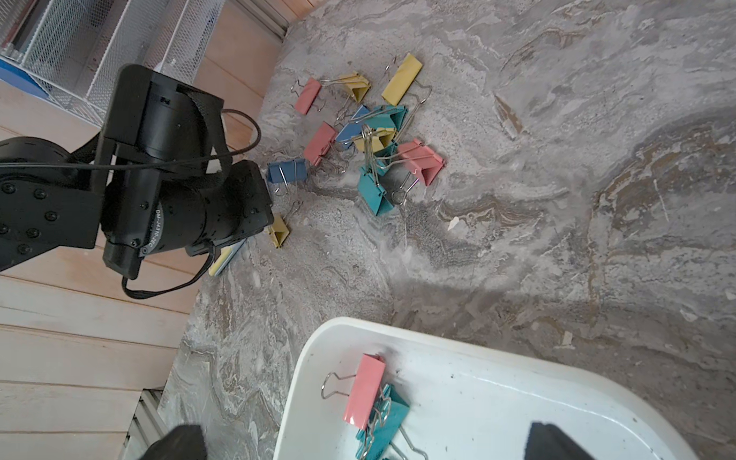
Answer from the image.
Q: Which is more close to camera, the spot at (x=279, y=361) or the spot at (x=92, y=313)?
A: the spot at (x=279, y=361)
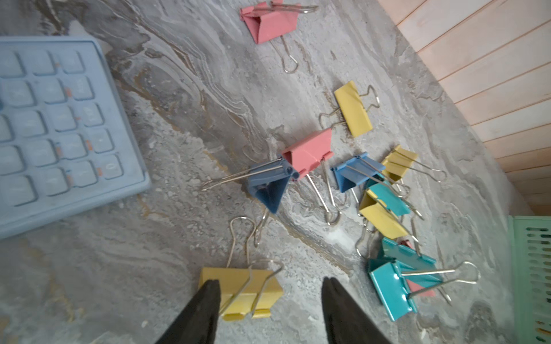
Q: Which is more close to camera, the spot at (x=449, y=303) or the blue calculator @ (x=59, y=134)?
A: the blue calculator @ (x=59, y=134)
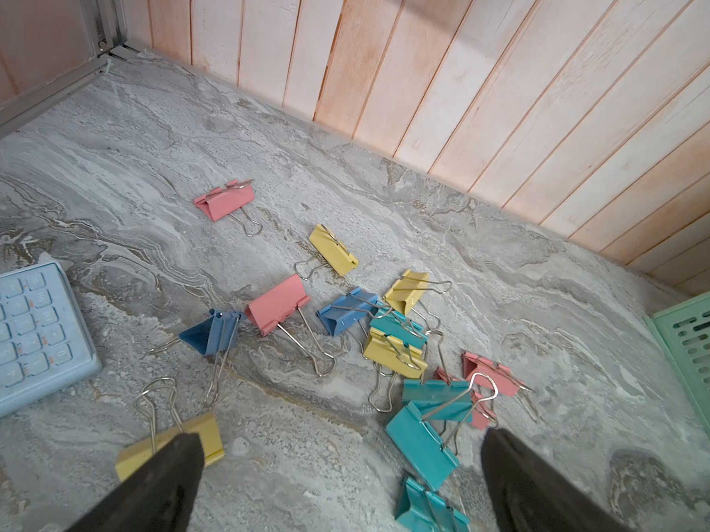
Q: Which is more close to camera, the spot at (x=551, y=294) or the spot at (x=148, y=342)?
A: the spot at (x=148, y=342)
